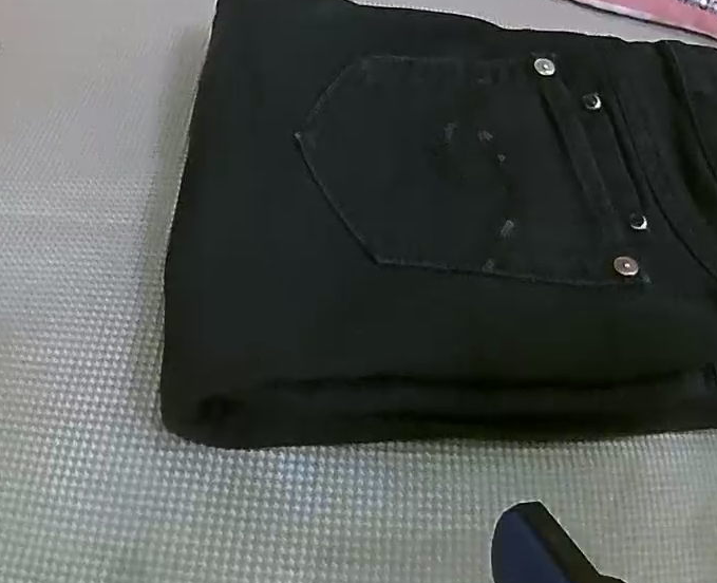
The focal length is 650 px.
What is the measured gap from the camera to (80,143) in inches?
10.94

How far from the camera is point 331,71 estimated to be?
0.27m

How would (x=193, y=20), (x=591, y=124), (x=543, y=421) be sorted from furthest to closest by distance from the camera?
(x=193, y=20) → (x=591, y=124) → (x=543, y=421)

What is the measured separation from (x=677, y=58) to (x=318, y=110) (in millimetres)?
181

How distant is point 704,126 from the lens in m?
0.26

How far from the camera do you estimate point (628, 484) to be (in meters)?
0.21

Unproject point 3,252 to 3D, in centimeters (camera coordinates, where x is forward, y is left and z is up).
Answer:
(23.2, 14.1, 1.7)

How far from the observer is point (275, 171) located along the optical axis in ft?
0.78

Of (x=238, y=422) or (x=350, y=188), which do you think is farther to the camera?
(x=350, y=188)

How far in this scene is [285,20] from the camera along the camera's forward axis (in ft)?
0.92

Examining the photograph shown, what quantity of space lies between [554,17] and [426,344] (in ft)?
1.10

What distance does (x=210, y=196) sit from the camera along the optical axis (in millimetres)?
227

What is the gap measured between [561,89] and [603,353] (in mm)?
135

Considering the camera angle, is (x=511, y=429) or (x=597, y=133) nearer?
(x=511, y=429)

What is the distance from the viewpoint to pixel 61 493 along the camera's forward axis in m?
0.18

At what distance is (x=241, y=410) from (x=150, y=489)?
0.04 m

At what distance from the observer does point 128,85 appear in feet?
1.01

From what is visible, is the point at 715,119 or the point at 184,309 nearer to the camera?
the point at 184,309

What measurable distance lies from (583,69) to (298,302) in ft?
0.61

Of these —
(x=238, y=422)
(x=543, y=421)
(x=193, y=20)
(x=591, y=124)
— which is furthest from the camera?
(x=193, y=20)

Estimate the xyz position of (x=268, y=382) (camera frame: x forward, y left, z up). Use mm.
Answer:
(182, 25, -26)

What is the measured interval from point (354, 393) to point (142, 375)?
75mm

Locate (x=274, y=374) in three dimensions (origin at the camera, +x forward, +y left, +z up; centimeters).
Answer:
(18.4, 2.4, -2.4)
